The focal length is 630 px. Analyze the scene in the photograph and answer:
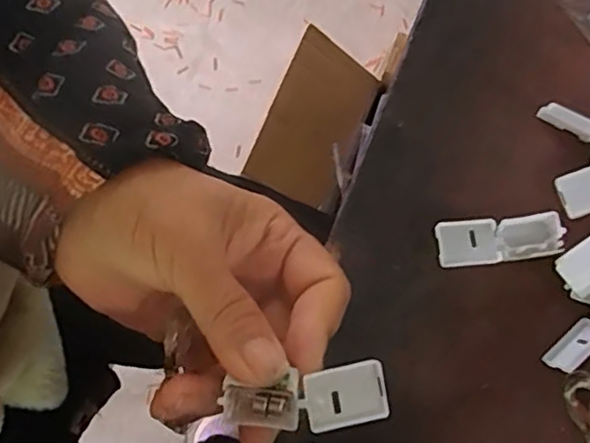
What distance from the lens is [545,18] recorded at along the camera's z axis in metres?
0.31

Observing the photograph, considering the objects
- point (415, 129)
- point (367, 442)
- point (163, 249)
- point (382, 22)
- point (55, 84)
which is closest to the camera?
point (163, 249)

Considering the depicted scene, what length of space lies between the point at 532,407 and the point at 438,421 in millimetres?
41

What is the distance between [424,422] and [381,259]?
0.07 meters

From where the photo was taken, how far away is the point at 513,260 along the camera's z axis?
0.926 ft

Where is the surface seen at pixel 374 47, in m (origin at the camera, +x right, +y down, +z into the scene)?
(0.137, -0.298, 1.085)

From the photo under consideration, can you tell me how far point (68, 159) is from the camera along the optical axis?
0.747 feet

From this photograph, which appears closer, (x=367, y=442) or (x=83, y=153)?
(x=83, y=153)

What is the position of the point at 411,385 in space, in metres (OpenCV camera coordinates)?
(0.050, 0.071, 0.274)

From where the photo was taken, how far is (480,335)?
27.7 cm

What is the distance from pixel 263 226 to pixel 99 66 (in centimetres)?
9.4

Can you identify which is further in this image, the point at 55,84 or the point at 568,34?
the point at 568,34

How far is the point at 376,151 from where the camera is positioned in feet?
0.98

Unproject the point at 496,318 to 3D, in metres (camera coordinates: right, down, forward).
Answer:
(0.089, 0.043, 0.279)

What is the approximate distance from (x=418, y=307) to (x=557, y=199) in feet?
0.26

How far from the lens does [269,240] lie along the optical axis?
0.811 ft

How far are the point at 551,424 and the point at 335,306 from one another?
0.12m

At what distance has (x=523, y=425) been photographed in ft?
0.89

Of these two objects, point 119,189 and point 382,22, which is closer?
point 119,189

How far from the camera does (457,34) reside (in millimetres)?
309

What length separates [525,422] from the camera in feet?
0.89

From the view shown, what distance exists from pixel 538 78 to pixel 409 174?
0.08 m

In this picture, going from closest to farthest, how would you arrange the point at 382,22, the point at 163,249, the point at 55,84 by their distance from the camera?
the point at 163,249 < the point at 55,84 < the point at 382,22
